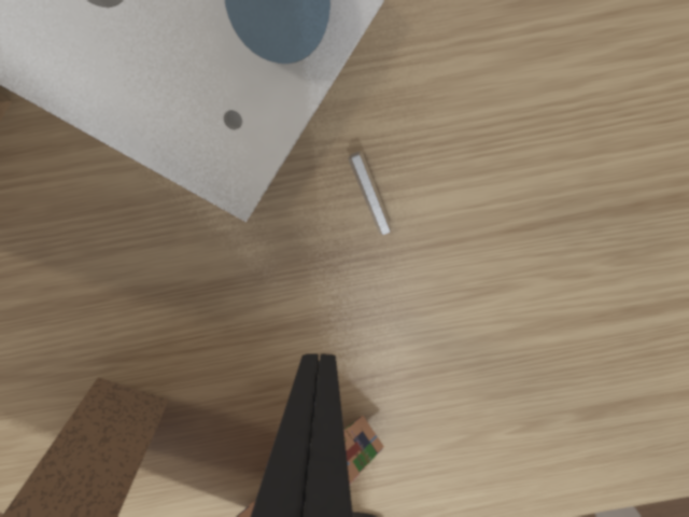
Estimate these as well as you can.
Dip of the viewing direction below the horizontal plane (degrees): 59°
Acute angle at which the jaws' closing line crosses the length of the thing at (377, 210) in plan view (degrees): 66°
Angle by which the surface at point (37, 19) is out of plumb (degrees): 90°
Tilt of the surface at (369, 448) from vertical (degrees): 0°
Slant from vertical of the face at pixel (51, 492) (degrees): 0°
